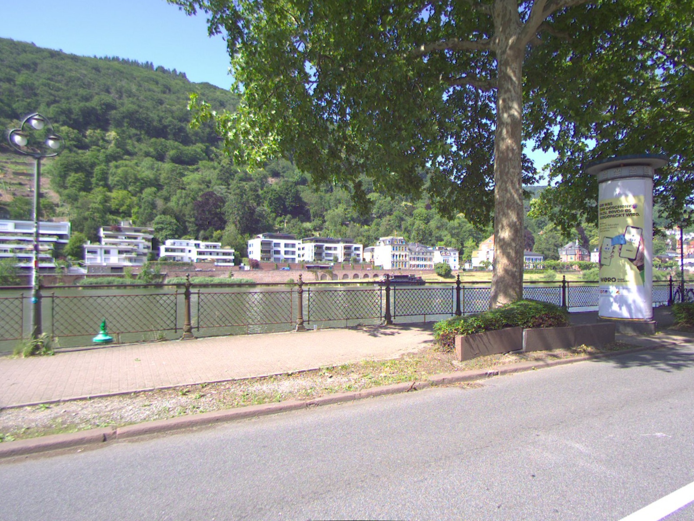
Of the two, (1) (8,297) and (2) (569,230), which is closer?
(1) (8,297)

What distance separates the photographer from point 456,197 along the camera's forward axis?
17.4 meters

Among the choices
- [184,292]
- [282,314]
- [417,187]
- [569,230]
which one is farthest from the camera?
[569,230]

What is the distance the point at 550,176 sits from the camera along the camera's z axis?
22.1 meters

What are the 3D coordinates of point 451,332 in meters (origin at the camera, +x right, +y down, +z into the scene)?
(1.77, 1.16, 7.14)

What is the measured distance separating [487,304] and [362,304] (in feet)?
11.6

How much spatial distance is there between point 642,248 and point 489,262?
183 inches

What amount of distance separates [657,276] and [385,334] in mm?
15551

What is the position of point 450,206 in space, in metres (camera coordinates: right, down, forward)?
(4.32, -2.19, 17.75)

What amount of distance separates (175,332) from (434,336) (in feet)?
16.8

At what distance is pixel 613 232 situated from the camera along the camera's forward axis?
1069 centimetres

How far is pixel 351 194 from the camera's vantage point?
10289 mm

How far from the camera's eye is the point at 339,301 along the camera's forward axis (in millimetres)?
10766

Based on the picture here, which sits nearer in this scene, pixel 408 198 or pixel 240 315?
pixel 240 315

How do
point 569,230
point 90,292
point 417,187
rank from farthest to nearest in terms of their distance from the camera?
point 569,230
point 417,187
point 90,292

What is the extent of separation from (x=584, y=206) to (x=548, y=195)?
351 cm

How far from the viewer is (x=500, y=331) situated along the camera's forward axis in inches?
297

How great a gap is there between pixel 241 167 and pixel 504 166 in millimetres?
5315

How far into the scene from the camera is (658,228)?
20.4 meters

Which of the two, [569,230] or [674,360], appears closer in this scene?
[674,360]

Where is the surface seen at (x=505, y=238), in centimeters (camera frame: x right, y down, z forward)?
(330, -44, 878)

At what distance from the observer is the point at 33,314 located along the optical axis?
769 cm

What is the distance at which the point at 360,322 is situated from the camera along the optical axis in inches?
427
